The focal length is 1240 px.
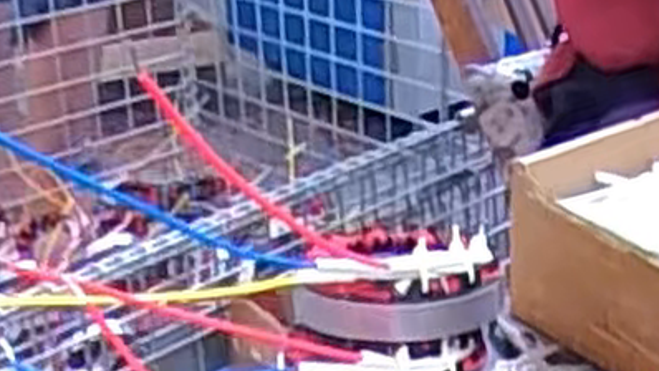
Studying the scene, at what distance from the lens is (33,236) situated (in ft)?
5.331

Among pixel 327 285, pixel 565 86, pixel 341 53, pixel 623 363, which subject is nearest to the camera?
pixel 327 285

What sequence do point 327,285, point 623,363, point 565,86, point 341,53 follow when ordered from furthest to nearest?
point 341,53 → point 565,86 → point 623,363 → point 327,285

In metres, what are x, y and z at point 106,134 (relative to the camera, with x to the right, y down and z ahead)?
(-0.322, -0.073, 1.894)

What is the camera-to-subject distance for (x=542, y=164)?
63.7 cm

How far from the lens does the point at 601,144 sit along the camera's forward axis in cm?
64.6

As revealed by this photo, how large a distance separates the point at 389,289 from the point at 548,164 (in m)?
0.187

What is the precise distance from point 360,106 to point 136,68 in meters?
0.401

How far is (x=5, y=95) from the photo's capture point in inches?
70.24

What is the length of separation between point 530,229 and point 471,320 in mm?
127

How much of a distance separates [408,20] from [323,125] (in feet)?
1.021

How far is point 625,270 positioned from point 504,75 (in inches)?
25.39

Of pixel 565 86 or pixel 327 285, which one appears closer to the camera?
pixel 327 285

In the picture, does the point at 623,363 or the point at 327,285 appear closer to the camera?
the point at 327,285

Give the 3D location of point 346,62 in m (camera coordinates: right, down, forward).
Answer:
(0.024, -0.161, 1.643)

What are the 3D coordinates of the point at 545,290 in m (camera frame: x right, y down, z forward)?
(0.109, 0.053, 0.620)

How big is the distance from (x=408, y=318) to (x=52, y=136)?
1.454 metres

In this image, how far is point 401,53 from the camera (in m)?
1.535

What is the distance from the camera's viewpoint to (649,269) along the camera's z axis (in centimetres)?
54.2

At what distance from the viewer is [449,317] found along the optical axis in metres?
0.488

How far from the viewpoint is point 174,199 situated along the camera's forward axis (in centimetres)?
182.3

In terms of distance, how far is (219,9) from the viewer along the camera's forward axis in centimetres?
184.2
